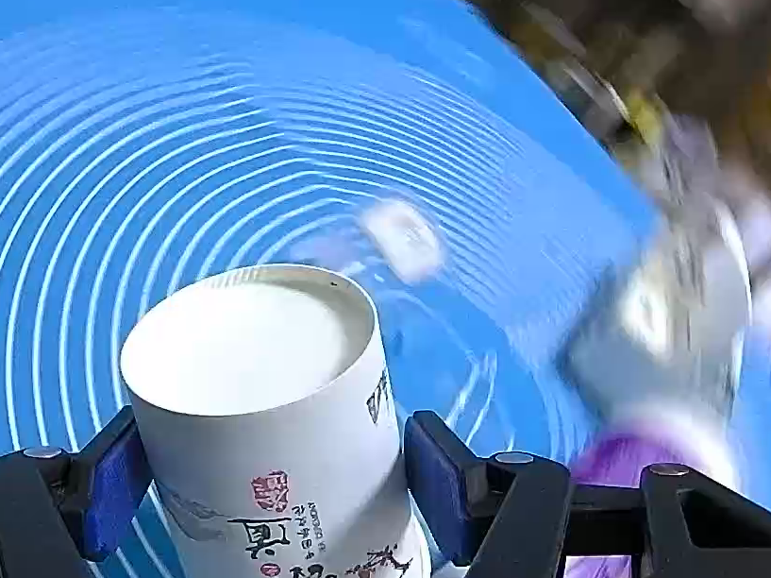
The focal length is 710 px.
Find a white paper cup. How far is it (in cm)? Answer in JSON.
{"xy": [255, 378], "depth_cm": 10.9}
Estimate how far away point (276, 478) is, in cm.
10.7
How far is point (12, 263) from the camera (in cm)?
23.8
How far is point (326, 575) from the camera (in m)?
0.115
